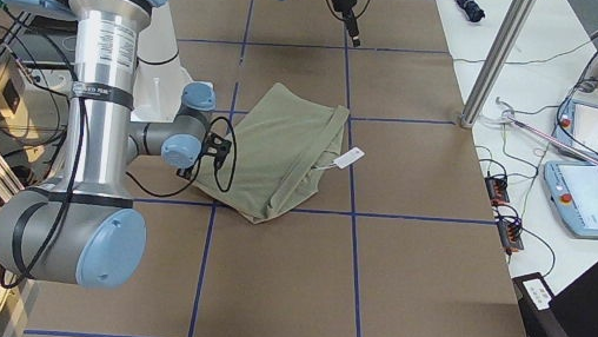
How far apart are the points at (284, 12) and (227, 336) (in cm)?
142.8
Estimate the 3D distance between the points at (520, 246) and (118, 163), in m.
1.17
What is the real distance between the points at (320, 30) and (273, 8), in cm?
24.9
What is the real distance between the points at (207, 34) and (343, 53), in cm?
54.3
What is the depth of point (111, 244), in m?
0.58
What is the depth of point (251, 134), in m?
1.40
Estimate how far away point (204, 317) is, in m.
1.06
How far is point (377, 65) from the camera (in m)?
1.63
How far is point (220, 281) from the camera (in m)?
1.11
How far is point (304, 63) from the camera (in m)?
1.63
